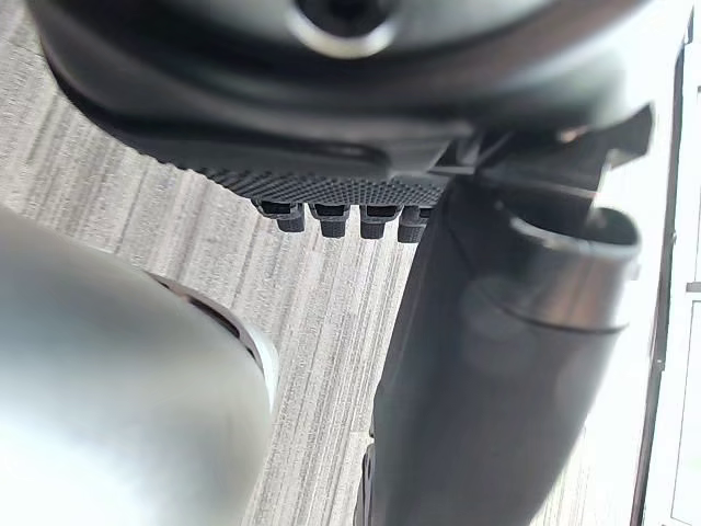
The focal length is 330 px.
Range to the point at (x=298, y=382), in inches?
26.2
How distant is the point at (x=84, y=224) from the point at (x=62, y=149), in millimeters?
109
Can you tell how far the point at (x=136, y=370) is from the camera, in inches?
3.7
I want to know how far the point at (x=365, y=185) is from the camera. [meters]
0.068
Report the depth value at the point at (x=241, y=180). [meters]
0.075
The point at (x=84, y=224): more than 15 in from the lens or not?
Yes
